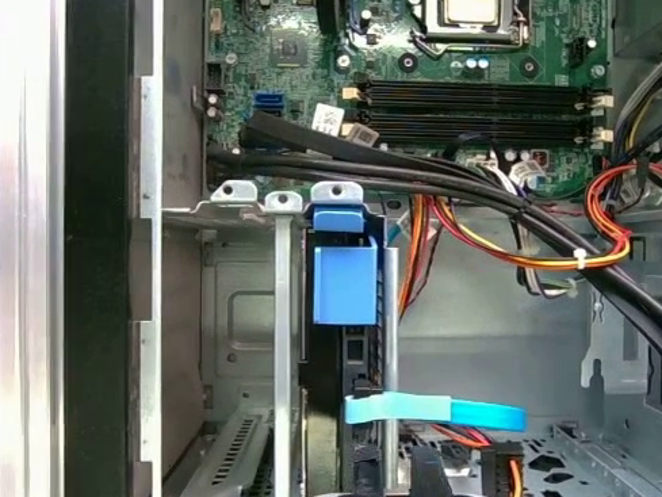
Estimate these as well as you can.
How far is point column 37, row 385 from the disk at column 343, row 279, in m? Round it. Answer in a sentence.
That's roughly 0.25 meters.

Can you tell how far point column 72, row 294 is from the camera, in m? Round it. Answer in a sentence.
I'd say 0.16 meters.

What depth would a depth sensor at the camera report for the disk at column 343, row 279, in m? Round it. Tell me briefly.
Maybe 0.18 meters.

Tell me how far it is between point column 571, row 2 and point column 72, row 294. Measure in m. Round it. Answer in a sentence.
That's roughly 0.32 meters.

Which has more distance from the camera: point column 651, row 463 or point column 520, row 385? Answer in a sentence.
Point column 520, row 385 is farther.

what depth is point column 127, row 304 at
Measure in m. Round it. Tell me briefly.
0.16 meters or so.

